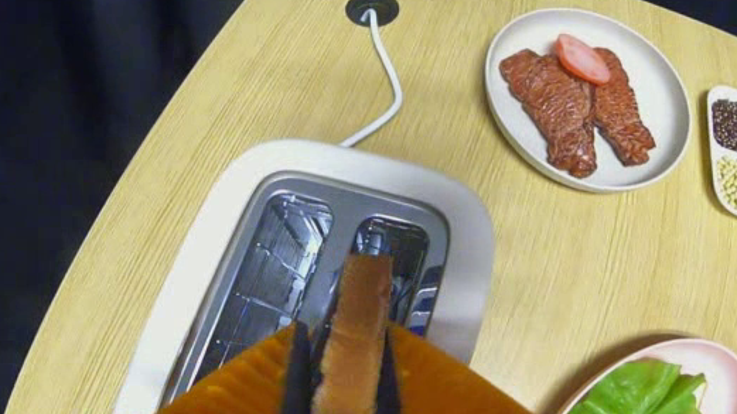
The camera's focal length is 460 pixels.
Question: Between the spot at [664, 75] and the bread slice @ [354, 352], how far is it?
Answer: I get 16.7 in.

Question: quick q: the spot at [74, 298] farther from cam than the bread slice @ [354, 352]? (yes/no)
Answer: Yes.

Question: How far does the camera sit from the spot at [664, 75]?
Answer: It's about 14.6 in away.

